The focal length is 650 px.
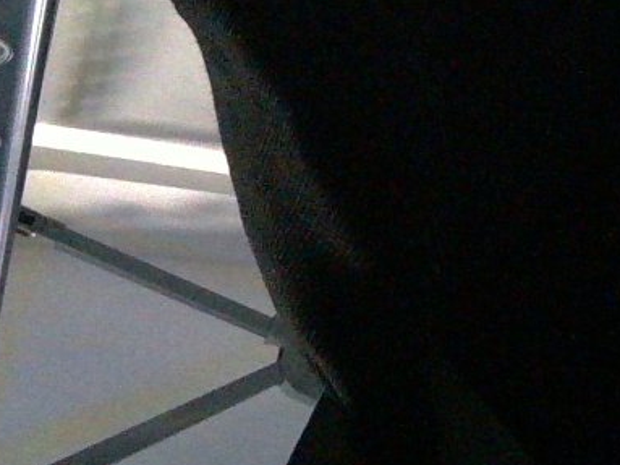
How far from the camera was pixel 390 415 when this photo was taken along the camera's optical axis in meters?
0.075

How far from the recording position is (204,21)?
0.080 metres

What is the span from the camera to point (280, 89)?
0.077 meters

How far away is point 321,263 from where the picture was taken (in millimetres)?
76

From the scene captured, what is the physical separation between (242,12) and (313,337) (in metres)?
0.041

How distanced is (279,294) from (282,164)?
0.051 feet

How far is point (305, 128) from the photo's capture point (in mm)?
76

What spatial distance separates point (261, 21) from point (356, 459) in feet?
0.173

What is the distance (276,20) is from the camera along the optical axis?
0.081m

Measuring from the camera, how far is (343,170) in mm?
77

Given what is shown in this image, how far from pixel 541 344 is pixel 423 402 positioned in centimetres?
2.9

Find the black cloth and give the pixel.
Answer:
(525, 193)

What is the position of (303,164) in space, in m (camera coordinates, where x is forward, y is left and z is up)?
(0.076, 0.001, 0.008)

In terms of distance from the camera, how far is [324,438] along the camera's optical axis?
7.1 centimetres

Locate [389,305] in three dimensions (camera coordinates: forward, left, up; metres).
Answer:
(0.076, -0.009, -0.008)
